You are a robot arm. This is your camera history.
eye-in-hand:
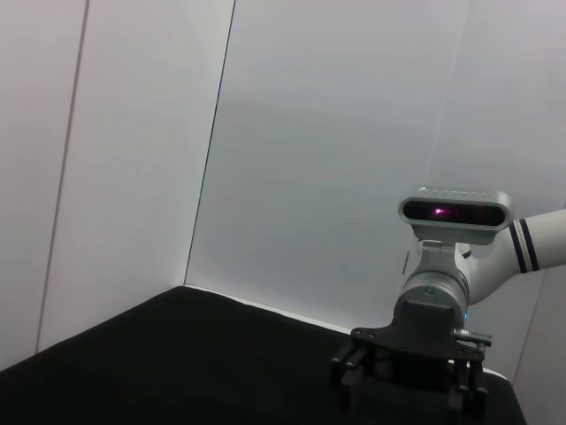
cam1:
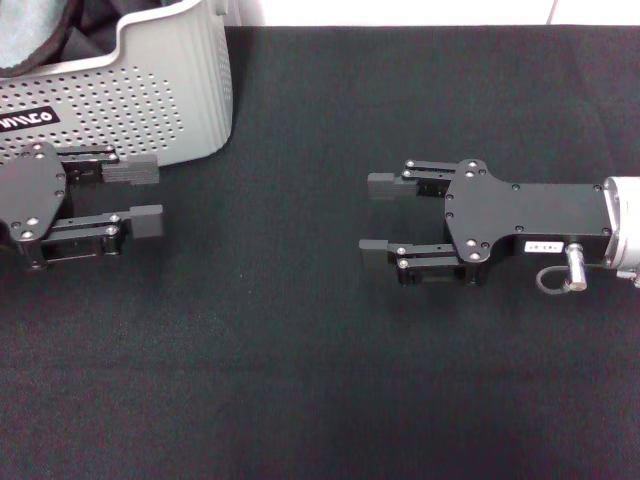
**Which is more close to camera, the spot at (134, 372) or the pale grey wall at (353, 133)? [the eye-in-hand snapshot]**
the spot at (134, 372)

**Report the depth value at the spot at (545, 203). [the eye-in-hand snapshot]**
around 35.2 inches

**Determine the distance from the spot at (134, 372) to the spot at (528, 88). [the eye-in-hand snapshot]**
around 29.1 inches

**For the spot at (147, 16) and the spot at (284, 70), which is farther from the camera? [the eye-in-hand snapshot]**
the spot at (284, 70)

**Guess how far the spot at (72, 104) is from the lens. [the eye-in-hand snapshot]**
around 23.6 inches

